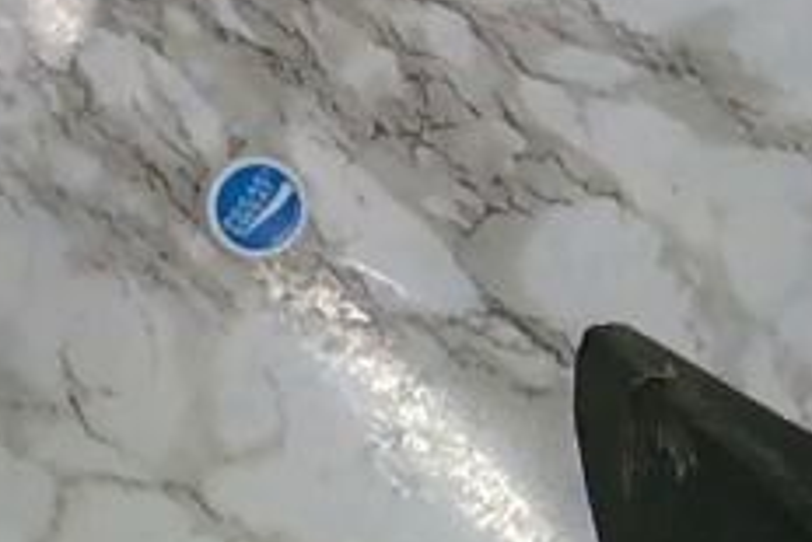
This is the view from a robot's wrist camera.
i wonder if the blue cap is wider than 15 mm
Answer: yes
